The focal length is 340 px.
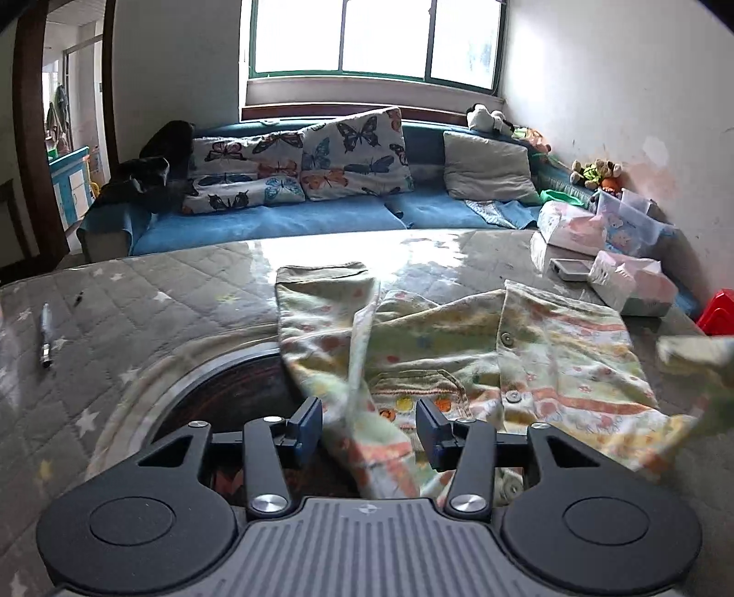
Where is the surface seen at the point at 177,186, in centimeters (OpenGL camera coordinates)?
(-94.7, 67.7, -138.9)

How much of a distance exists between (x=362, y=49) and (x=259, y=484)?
9.334 feet

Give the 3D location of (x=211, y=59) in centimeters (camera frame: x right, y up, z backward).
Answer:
(-84.6, 140.8, -126.4)

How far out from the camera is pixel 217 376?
25.5cm

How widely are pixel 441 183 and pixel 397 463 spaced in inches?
75.88

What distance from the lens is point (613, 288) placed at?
35.8 centimetres

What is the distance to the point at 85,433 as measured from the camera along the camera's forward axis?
188mm

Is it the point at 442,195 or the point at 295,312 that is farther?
the point at 442,195

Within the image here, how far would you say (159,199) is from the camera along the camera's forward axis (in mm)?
1097

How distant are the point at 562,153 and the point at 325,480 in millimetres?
2501

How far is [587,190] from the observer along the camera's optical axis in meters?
1.563

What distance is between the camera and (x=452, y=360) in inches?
10.80

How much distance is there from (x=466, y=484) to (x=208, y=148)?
1.823 meters

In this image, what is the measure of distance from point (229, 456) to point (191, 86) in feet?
6.658

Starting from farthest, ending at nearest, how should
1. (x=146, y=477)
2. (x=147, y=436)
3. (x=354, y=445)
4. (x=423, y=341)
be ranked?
(x=423, y=341) → (x=147, y=436) → (x=354, y=445) → (x=146, y=477)

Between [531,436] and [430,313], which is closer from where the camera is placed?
[531,436]

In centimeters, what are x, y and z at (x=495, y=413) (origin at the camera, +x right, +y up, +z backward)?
(9.2, -6.6, -23.1)

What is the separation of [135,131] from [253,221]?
3.584ft

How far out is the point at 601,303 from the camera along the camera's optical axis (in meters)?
0.382

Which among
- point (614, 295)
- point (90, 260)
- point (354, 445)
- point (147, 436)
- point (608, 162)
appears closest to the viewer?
point (354, 445)

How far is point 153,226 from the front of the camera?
123.0cm

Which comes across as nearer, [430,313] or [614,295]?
[430,313]

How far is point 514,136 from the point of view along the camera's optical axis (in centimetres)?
188.7
